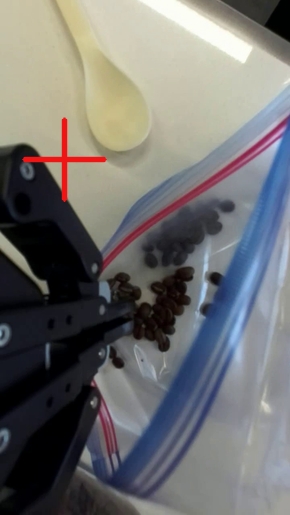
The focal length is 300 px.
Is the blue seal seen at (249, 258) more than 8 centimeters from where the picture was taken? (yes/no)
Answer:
yes
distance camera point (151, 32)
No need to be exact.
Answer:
18 centimeters
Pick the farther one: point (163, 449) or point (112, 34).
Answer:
point (163, 449)
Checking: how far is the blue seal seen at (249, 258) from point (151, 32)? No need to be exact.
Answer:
15 centimeters
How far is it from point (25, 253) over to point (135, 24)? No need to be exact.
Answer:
16 centimeters
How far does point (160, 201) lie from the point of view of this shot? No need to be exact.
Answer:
19 centimeters
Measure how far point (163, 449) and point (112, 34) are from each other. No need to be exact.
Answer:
29 centimeters
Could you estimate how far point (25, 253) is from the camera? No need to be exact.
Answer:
11 centimeters
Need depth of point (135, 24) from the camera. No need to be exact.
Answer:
18 centimeters
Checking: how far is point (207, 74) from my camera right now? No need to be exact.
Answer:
18 centimeters
